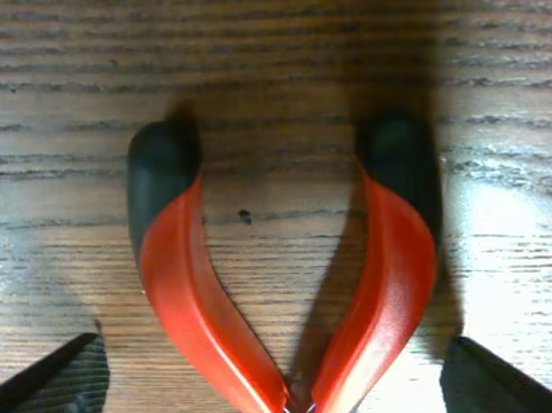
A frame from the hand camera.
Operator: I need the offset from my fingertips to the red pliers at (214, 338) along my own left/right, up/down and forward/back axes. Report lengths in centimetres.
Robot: Head 1.1 cm left, 1.5 cm up and 1.0 cm back.
